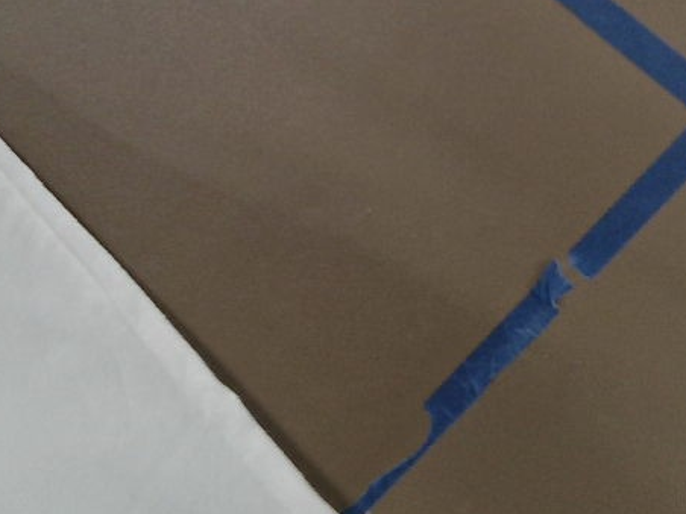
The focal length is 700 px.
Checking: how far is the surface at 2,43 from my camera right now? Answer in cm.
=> ~23.2 cm
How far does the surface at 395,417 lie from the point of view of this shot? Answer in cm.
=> ~21.1 cm
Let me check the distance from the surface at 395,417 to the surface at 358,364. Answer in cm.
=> ~1.9 cm
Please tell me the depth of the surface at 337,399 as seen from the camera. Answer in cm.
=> ~21.3 cm
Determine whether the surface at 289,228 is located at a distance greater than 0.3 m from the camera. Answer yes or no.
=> no
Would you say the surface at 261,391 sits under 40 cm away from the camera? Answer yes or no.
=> yes
